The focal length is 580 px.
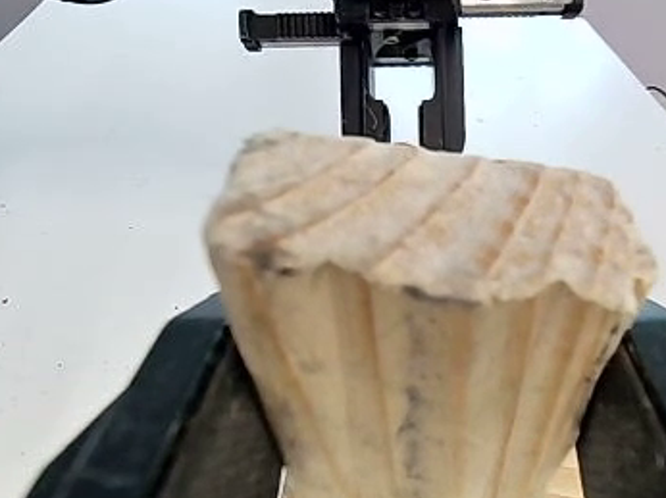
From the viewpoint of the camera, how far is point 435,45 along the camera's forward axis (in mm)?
211

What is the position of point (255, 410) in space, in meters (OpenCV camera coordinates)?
(-0.010, 0.020, 0.075)

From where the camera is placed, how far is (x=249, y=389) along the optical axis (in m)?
0.073

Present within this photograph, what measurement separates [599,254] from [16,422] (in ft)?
0.918

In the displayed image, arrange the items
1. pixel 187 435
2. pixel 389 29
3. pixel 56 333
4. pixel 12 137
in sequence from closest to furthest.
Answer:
pixel 187 435 → pixel 389 29 → pixel 56 333 → pixel 12 137

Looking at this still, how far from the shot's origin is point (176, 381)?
0.215 ft

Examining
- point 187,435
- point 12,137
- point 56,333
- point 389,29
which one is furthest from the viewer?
point 12,137

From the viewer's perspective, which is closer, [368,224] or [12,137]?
[368,224]

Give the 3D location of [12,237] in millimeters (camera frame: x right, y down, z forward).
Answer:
(-182, -6, 368)

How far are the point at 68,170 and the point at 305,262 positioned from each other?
0.410 m

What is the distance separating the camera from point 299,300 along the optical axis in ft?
0.206

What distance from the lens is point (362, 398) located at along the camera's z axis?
69mm

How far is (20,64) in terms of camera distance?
539 mm

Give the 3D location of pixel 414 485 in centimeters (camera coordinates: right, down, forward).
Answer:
(1.1, 3.3, 7.9)

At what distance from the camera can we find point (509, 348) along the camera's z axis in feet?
0.202

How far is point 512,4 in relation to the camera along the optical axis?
219 mm

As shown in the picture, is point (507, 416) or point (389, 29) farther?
point (389, 29)

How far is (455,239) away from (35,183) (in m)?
0.404

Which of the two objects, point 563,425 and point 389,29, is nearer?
point 563,425

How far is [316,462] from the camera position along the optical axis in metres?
0.080

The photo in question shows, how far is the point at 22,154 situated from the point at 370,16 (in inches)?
12.51

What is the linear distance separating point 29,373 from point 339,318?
0.905ft
